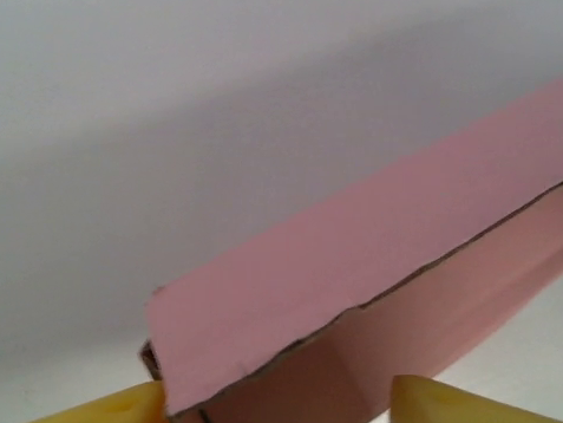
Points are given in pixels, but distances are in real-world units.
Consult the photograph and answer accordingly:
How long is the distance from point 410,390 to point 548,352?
0.183 metres

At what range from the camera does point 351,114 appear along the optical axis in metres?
0.224

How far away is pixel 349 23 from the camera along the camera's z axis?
23.3cm

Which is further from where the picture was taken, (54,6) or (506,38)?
(506,38)

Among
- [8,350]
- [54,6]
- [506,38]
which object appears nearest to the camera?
[8,350]

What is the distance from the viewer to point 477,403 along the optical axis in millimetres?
76

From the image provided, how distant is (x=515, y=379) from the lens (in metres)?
0.219

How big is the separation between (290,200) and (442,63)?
109 millimetres

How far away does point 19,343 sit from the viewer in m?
0.174

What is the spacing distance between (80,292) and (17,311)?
0.081 ft

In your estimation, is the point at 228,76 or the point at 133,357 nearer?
the point at 133,357

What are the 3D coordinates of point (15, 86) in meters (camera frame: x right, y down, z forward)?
(-0.111, -0.052, 0.191)

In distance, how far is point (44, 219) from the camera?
7.26 inches

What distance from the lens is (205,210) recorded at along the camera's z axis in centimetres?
20.0

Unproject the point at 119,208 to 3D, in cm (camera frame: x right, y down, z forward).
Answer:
(-6.8, -0.1, 19.2)

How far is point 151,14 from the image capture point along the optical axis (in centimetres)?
21.1

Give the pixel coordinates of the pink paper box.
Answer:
(365,268)

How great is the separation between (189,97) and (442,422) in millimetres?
174
